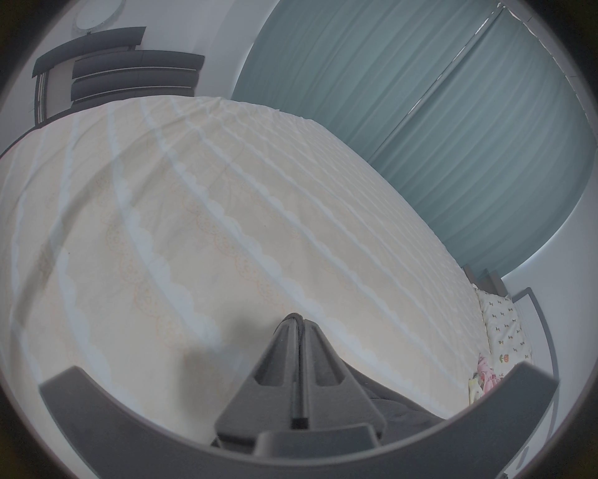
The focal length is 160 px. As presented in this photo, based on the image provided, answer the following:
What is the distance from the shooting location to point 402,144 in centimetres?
95.1

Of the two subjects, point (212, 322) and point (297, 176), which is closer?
point (212, 322)

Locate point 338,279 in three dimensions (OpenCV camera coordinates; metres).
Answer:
(0.048, 0.047, 0.186)

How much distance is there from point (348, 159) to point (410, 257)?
492 mm

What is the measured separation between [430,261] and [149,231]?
652mm

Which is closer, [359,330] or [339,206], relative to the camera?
[359,330]

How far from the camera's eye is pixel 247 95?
1.35m

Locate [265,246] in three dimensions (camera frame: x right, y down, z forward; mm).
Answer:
(-33, 7, 162)

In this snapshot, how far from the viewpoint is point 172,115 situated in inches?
8.31

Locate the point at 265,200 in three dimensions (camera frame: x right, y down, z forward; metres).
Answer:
(-0.042, -0.050, 0.203)

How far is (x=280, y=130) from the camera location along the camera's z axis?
0.43 meters

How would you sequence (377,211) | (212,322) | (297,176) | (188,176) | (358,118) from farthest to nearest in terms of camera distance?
(358,118), (377,211), (297,176), (188,176), (212,322)

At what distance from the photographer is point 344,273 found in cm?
19.6

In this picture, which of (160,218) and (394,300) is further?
(394,300)

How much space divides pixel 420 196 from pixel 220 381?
4.760 feet

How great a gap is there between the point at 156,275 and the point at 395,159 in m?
1.40

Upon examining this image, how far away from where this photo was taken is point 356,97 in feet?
3.08

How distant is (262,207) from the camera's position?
193mm

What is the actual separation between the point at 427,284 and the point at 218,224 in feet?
1.45

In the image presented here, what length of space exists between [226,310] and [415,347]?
26.2cm

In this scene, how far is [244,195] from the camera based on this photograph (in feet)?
0.62

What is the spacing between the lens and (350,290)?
0.602 feet

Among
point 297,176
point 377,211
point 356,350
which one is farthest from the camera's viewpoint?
point 377,211
